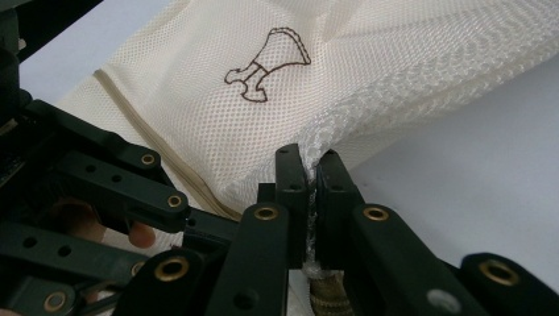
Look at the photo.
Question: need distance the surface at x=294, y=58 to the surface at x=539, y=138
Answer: 172 millimetres.

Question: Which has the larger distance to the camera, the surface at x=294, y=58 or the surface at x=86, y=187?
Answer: The surface at x=294, y=58.

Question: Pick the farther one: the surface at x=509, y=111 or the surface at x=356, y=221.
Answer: The surface at x=509, y=111.

